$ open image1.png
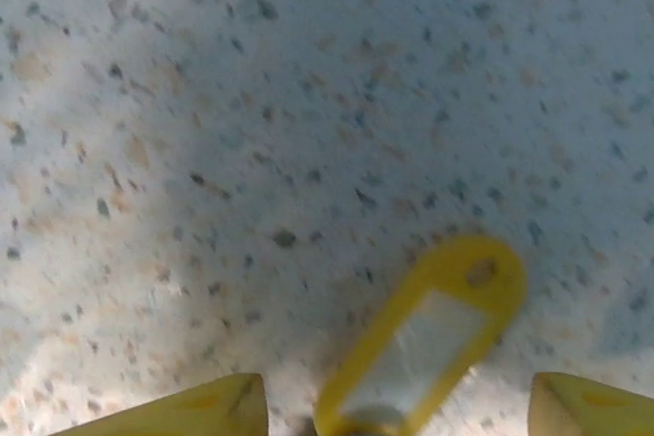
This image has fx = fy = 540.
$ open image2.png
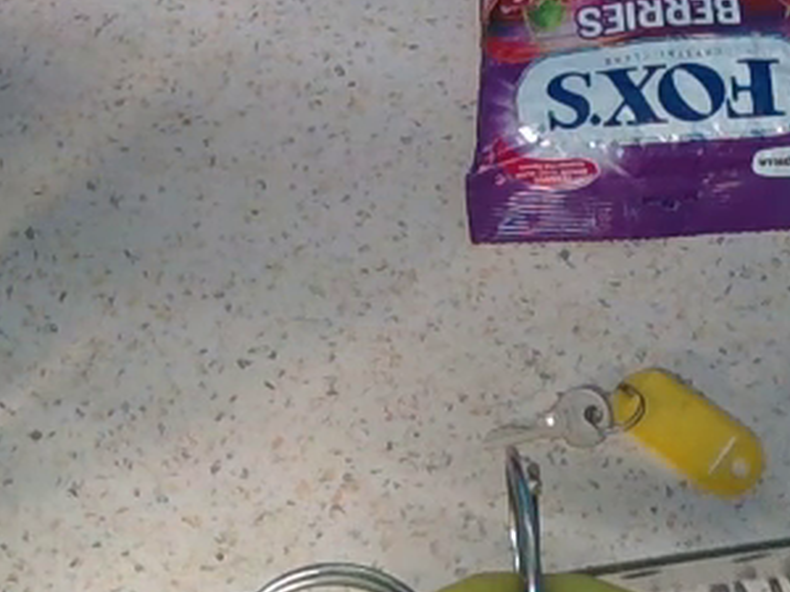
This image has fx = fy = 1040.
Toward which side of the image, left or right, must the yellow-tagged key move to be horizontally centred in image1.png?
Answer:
left
